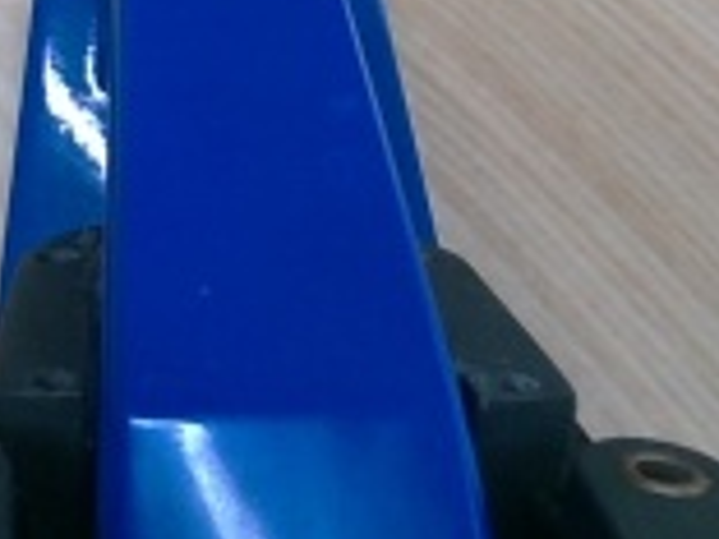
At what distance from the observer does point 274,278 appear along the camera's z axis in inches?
2.91

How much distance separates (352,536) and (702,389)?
0.080 metres

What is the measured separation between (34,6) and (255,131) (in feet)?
0.219

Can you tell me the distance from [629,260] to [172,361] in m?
0.086

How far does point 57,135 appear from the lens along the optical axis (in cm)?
11.6

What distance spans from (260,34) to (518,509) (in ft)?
0.147

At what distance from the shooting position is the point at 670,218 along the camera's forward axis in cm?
14.3

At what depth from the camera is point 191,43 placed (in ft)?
0.288

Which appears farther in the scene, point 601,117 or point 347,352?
point 601,117

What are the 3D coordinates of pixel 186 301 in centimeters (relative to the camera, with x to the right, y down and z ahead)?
(-1.3, 0.2, 7.2)

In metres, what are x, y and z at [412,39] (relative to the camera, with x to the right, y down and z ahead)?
(0.007, -0.034, 0.151)

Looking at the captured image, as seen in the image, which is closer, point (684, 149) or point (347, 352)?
point (347, 352)

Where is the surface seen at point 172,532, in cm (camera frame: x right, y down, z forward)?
(-1.2, 1.7, 6.2)

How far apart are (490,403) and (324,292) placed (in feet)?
0.047

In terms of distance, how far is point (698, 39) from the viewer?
6.23 inches

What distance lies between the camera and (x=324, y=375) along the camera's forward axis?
2.74 inches

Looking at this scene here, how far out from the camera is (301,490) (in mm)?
65

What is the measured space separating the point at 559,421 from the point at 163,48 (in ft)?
0.148

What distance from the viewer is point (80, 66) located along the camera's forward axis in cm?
12.1

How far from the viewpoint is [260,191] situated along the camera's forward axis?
7.9 centimetres
